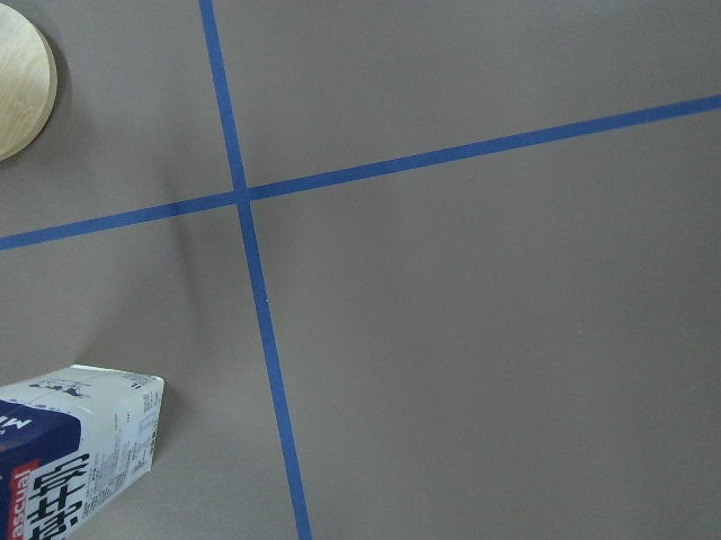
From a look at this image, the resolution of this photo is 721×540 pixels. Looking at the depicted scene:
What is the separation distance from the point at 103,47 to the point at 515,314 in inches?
14.77

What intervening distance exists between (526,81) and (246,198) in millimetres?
228

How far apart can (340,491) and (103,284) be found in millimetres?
240

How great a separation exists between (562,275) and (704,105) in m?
0.17

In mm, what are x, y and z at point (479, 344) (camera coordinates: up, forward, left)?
(-54, 392, -88)

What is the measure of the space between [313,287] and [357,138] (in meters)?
0.12

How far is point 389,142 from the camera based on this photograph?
15.55 inches

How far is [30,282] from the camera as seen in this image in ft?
1.32

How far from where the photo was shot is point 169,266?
1.311 ft

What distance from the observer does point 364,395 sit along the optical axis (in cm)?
39.4

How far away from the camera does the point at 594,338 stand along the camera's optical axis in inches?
15.32

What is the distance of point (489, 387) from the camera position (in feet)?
1.28

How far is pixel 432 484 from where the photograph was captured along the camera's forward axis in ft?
1.29

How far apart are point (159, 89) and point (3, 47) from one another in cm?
12.0

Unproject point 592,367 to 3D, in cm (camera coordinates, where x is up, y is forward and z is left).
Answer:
(-7.0, 38.9, -17.1)

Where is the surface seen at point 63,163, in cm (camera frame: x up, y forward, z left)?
(8.5, 40.3, 22.9)

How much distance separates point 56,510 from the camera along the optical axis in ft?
0.92

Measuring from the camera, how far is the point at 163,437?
399 mm
